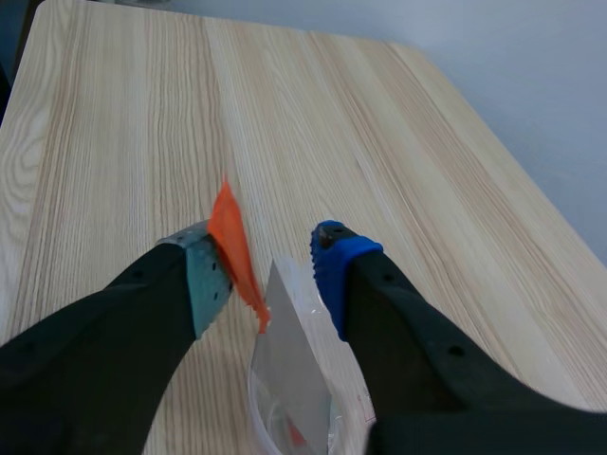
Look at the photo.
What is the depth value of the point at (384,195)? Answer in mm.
approximately 399mm
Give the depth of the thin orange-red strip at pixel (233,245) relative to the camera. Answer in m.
approximately 0.110m
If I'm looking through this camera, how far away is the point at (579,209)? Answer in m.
approximately 0.777m
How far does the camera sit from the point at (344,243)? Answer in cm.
approximately 10.4cm
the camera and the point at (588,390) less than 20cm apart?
no
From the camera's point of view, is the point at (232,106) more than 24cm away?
yes
